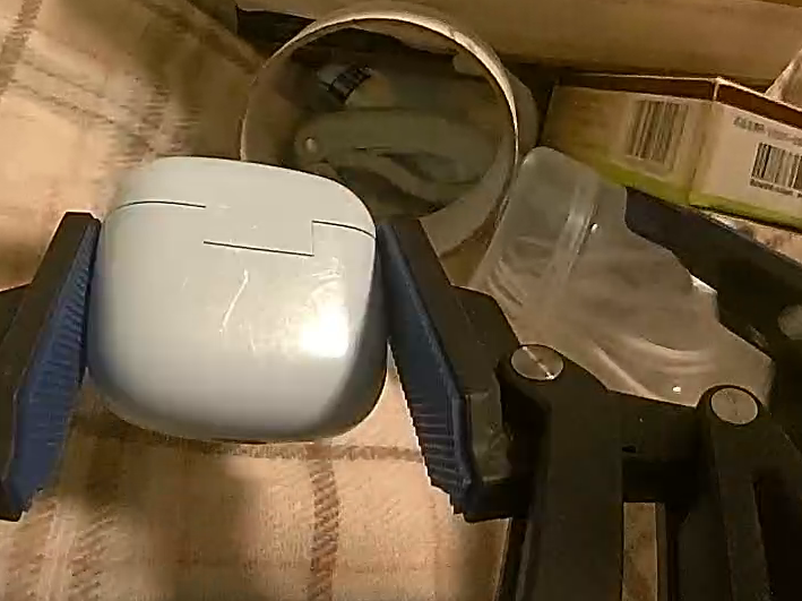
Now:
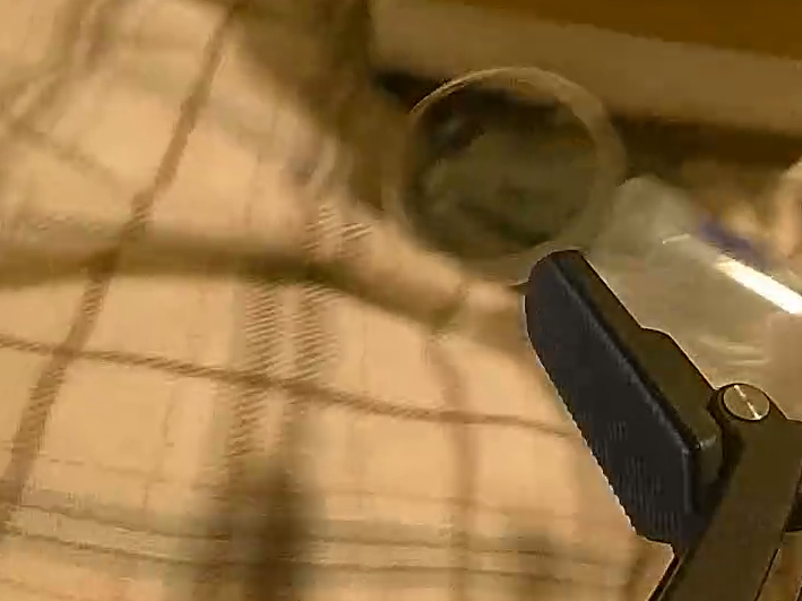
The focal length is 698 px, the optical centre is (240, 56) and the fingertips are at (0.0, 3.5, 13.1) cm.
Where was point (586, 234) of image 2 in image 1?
[487, 201]
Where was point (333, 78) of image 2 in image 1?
[178, 28]
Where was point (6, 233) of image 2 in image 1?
out of view
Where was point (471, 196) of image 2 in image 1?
[352, 161]
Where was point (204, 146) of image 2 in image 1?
[14, 117]
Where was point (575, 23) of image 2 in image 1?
out of view
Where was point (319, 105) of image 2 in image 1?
[160, 61]
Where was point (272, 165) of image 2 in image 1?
[97, 136]
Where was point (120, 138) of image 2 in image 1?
out of view
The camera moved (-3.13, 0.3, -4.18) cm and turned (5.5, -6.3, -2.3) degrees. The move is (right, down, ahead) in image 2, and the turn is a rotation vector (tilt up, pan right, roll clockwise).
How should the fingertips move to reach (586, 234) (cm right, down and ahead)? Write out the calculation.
Same point in image 1: (487, 201)
Lens distortion: too large to triangulate
Estimated depth: about 23.5 cm
Right of the camera: about 13.1 cm
Down from the camera: about 6.7 cm
Offset = (right, down, depth) - fingertips = (13.1, 6.7, 23.5) - (0.0, 3.5, 13.1) = (13.1, 3.2, 10.4) cm
Between the fingers? no
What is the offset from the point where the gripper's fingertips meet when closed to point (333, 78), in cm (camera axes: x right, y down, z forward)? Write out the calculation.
Same point in image 1: (178, 28)
Lens distortion: small
Without the rotation = (178, 28) rotated by (-5.5, 6.3, 2.3) degrees = (255, 94)
Shift in x = 255 - 333 = -78 px
Pixels from centre = 255 - 240 = 15 px
Depth = (focal length * move right - pixels from centre * move ahead) / shift = (698 * (-3.13) - 15 * (-4.18)) / (-78) = (-2184.74 - (-62.7)) / (-78) = -2122.04 / (-78) = 27.2 cm
Right of the camera = (x - centre x) * depth / focal length = (333 - 240) * 27.2 / 698 = 3.6 cm
Down from the camera = (y - centre y) * depth / focal length = (78 - 56) * 27.2 / 698 = 0.9 cm
Offset = (right, down, depth) - fingertips = (3.6, 0.9, 27.2) - (0.0, 3.5, 13.1) = (3.6, -2.6, 14.1) cm
Between the fingers? no
